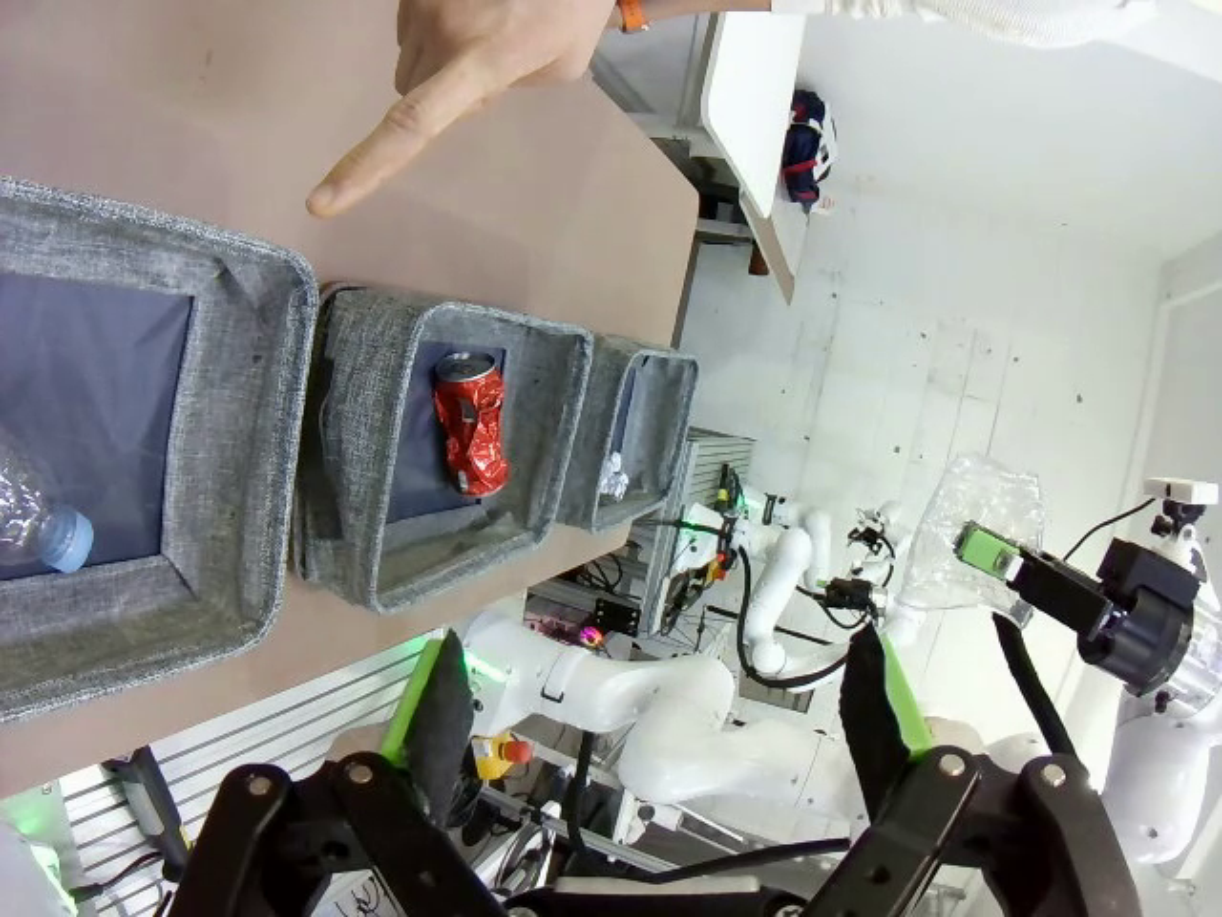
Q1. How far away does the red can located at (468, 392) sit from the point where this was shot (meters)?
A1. 0.554 m.

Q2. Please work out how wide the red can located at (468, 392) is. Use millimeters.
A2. 49 mm.

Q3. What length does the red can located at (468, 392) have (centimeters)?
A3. 12.6 cm.

